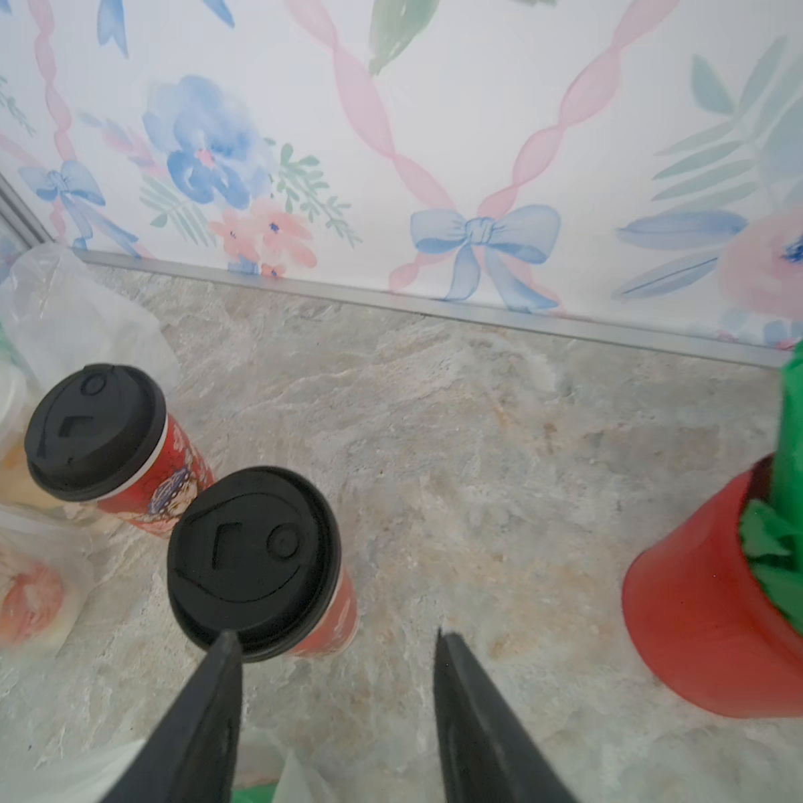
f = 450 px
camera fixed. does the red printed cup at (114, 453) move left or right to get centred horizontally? right
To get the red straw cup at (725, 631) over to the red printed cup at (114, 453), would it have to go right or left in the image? left
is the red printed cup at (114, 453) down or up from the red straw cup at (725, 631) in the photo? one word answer up
